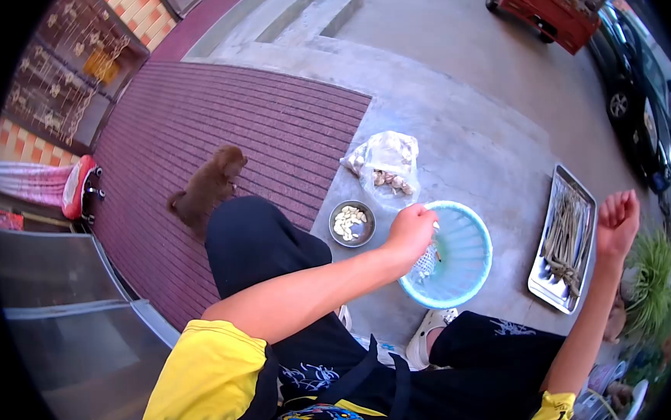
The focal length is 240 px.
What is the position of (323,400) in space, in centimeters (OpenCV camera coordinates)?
(-2.7, 32.6, 31.0)

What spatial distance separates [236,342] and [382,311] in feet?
1.907

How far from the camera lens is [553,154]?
888 mm

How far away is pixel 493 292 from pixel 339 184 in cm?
67.0

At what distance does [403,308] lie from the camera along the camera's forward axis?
0.681 m

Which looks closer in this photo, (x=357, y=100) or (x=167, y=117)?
(x=357, y=100)

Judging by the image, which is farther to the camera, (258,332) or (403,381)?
(403,381)

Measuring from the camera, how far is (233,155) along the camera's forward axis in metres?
0.649

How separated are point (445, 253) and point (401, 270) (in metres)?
0.445

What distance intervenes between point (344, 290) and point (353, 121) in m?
0.713

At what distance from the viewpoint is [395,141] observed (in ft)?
2.396

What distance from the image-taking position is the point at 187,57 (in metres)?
1.106

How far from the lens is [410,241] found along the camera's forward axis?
0.289m

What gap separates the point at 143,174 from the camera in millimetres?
887

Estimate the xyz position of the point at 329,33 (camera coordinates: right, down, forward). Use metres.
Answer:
(-0.071, -1.340, 1.431)

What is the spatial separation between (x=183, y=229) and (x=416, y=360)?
2.981ft

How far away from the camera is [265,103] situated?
0.890m

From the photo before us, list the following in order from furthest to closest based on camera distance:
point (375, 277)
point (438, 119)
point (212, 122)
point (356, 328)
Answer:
point (212, 122)
point (438, 119)
point (356, 328)
point (375, 277)

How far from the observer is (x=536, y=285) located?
621 millimetres

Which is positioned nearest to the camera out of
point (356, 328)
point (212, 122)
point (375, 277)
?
point (375, 277)

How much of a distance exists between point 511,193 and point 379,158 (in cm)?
55.0

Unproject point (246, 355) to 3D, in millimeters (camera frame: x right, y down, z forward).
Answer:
(-86, 135, 179)

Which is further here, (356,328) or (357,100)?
(357,100)
